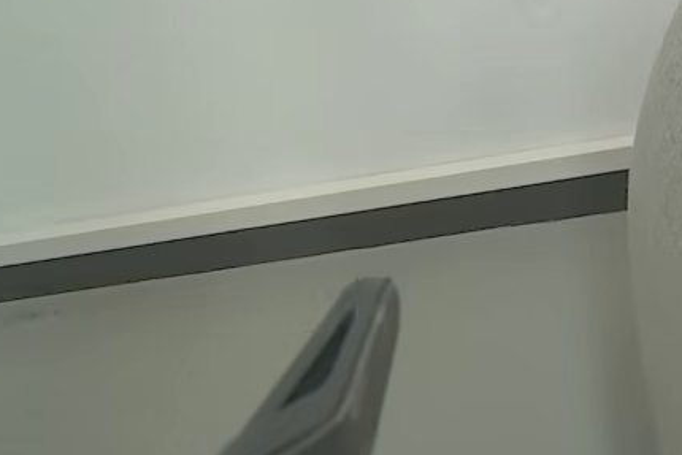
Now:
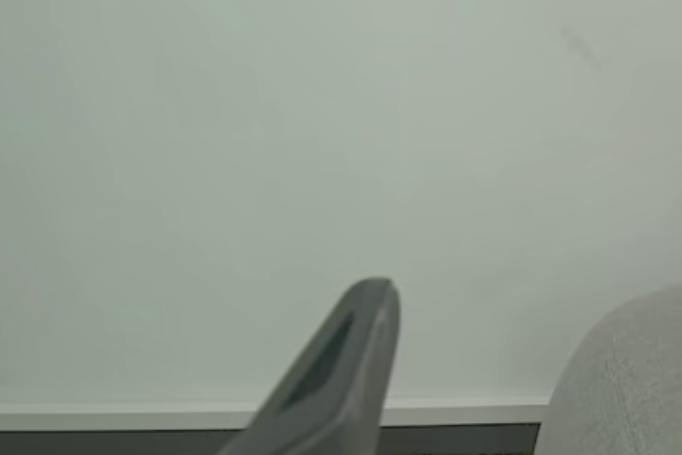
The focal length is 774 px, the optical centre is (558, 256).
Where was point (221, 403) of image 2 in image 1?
[234, 198]
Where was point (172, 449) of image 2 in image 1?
[195, 260]
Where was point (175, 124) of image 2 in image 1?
out of view
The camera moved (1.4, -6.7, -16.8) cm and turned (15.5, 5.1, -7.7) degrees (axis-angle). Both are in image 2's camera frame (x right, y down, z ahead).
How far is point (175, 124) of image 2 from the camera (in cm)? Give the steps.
In image 1: out of view, so can't triangulate
Depth: about 64.5 cm
